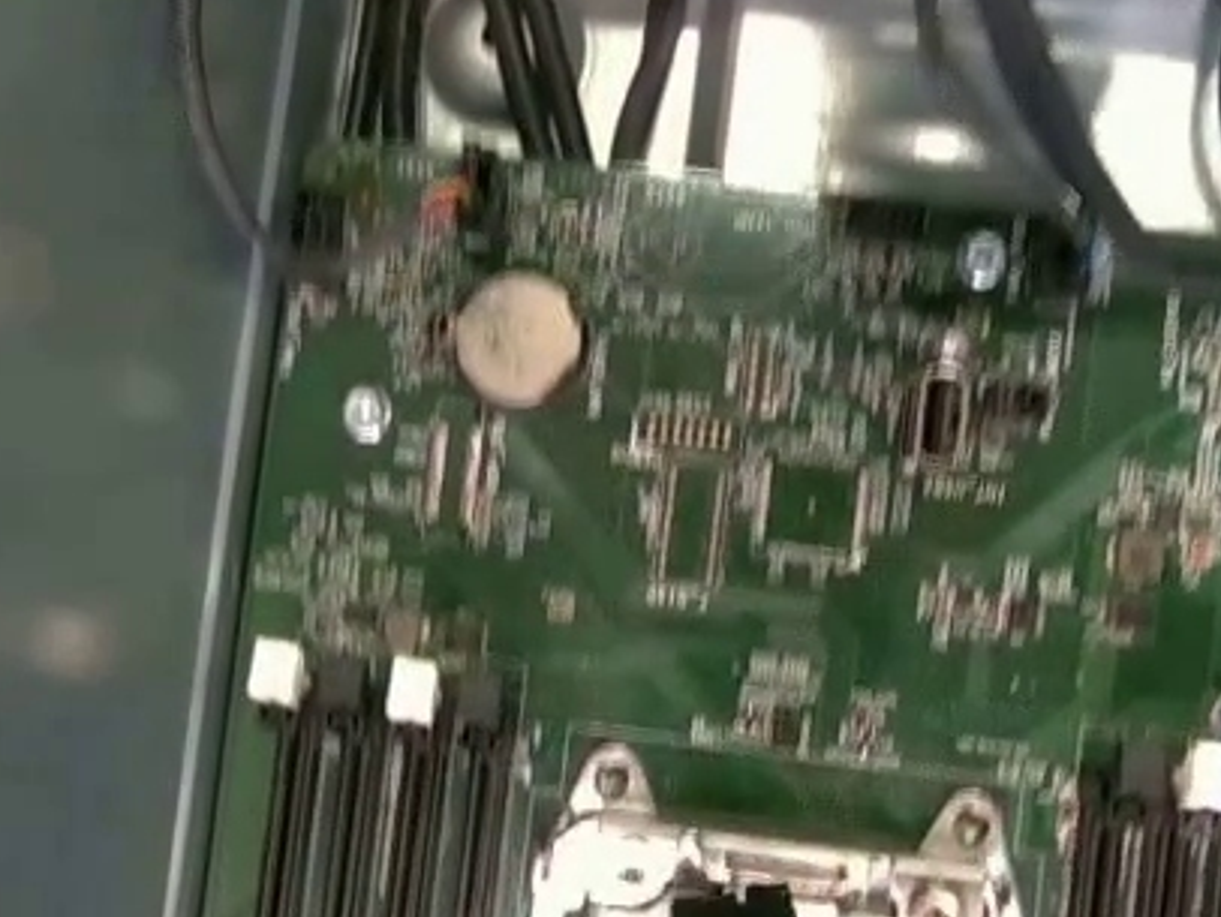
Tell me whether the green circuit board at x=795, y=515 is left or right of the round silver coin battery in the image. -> right
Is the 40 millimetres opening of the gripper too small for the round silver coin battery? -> no
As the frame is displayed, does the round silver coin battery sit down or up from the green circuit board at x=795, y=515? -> up
